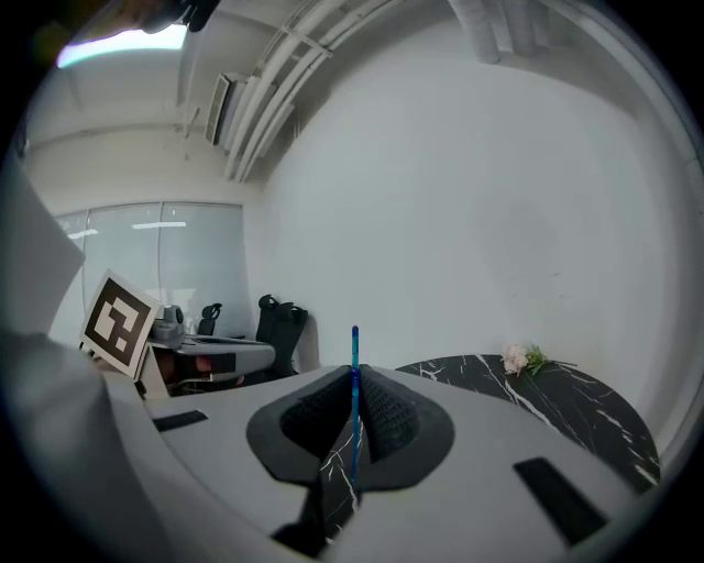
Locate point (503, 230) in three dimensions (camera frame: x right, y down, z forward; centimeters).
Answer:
(54.5, -19.7, 48.3)

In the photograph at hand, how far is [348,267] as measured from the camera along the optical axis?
3.515 feet

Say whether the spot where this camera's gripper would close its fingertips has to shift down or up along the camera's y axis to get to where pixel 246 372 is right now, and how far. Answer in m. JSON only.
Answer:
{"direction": "down", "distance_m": 0.039}

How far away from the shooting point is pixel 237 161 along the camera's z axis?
1.702 metres

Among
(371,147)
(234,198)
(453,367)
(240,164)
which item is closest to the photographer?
(453,367)

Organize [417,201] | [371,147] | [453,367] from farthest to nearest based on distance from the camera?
[371,147]
[417,201]
[453,367]

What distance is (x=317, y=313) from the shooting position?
4.528ft

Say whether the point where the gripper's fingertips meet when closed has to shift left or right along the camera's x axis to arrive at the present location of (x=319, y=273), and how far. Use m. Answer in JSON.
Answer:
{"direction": "left", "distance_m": 0.282}

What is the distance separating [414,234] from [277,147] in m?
2.419

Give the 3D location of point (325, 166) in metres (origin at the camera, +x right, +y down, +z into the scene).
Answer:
(-0.245, -0.927, 1.149)

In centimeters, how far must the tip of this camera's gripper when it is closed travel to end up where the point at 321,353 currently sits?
147.1

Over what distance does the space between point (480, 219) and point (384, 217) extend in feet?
1.513

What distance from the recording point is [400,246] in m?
0.796

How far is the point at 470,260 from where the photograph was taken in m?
0.584

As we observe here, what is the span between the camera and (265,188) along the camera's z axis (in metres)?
2.141

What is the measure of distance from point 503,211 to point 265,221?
2.541m

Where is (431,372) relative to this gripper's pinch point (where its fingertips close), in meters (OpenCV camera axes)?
(0.288, 0.277, 0.439)

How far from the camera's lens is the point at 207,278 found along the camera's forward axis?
1748 mm

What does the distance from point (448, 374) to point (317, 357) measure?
126.7 cm

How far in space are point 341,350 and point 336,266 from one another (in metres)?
0.632

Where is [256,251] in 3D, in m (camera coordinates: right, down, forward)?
(-1.454, -0.474, 2.211)

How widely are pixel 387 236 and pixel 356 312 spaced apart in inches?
20.01

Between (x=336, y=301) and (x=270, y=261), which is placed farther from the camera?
(x=270, y=261)

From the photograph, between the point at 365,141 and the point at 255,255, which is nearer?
the point at 365,141

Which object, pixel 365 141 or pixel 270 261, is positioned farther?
pixel 270 261

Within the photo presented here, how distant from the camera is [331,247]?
45.97 inches

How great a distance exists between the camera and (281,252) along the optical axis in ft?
5.879
